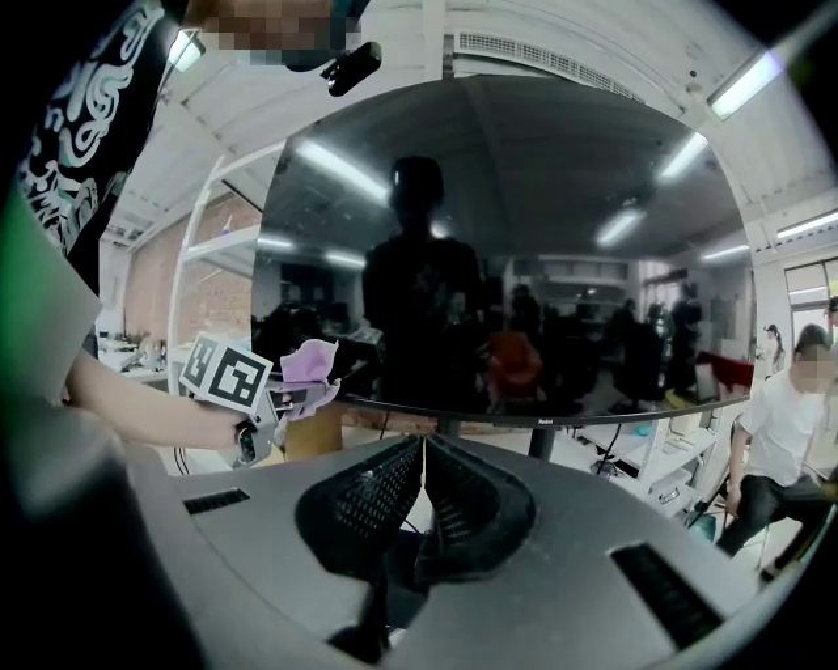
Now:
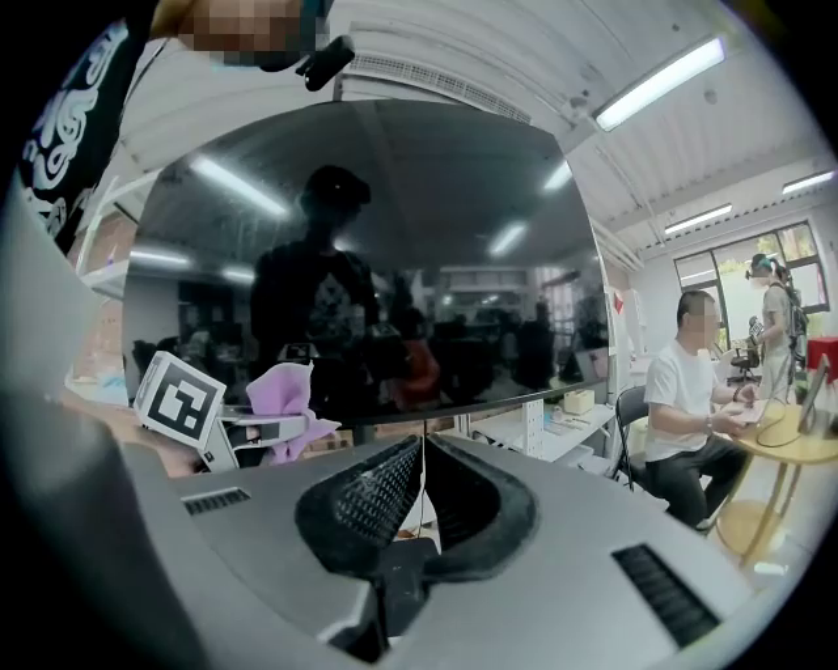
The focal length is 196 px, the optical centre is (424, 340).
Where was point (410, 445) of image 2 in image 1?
on the gripper
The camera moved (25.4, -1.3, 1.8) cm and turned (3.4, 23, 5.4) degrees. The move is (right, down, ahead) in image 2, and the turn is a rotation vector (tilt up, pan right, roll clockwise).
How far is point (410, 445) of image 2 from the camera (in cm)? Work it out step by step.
In image 1: it moves with the camera, so can't triangulate
Depth ≈ 9.5 cm
